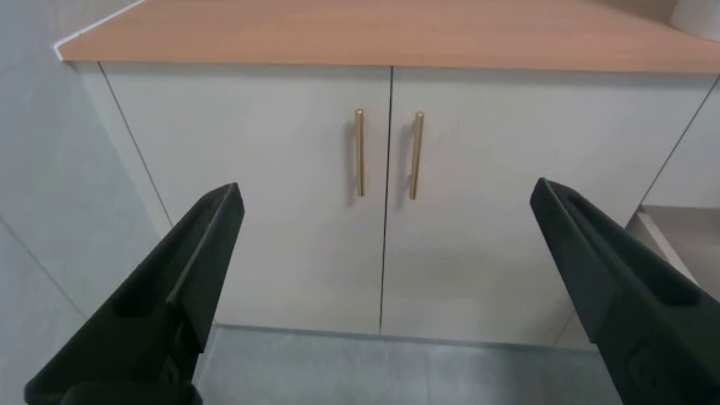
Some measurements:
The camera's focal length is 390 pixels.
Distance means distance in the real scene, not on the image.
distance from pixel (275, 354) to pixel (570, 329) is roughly 71.5 cm
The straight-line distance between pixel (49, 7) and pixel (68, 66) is 7.2 cm.
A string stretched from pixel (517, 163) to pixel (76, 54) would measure 62.9 cm.
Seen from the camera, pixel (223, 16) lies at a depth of 62.5 cm.
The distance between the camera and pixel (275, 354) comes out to 100.5 cm.
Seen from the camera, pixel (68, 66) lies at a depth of 52.6 cm.
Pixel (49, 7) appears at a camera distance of 49.8 cm.
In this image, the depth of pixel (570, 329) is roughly 83.4 cm.
